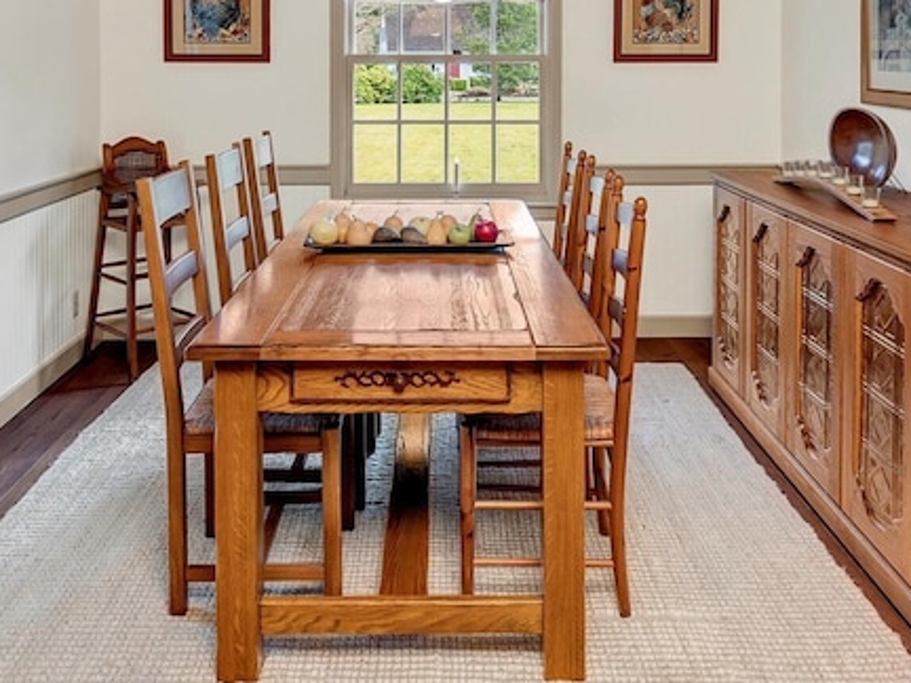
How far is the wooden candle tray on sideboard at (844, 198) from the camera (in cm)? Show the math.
Opposite edges: (784, 174), (895, 220)
True size ≈ 37.7 cm
Size in pixels = sqrt((895 - 784)^2 + (220 - 174)^2) = 120 px
Focal length ≈ 1240 px
Distance = focal length * true size / size in pixels = 1240 * 37.7 / 120 = 389.6 cm
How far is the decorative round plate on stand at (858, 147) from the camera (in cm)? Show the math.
Opposite edges: (867, 109), (867, 184)
True size ≈ 26.0 cm
Size in pixels = 184 - 109 = 75 px
Distance = focal length * true size / size in pixels = 1240 * 26.0 / 75 = 429.9 cm
